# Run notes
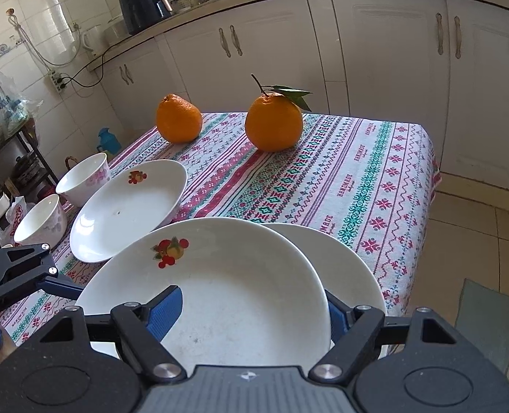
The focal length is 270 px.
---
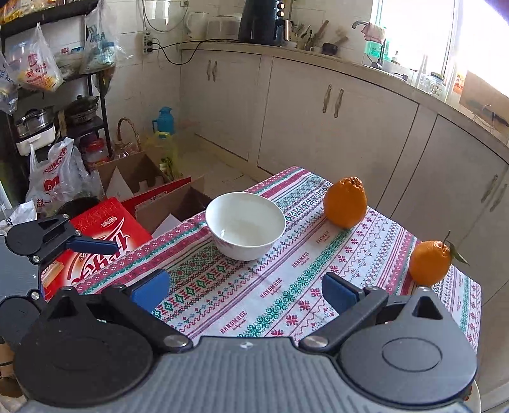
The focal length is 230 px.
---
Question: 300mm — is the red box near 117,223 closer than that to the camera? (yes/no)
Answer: no

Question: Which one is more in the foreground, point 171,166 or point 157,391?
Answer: Looks like point 157,391.

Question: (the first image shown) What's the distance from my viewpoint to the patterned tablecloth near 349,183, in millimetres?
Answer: Maybe 294mm.

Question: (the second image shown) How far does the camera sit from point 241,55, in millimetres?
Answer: I'd say 1114mm.

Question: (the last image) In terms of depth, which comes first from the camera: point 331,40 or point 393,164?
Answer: Point 393,164, it seems.

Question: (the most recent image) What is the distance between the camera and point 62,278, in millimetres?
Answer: That's 395mm.

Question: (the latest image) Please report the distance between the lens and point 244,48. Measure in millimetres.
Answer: I'd say 1062mm.

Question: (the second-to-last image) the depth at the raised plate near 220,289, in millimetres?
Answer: The camera is 164mm from the raised plate near 220,289.

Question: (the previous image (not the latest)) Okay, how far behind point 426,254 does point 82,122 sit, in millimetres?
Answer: Point 82,122 sits 805mm further back.

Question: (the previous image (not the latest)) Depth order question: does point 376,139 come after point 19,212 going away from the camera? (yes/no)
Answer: no

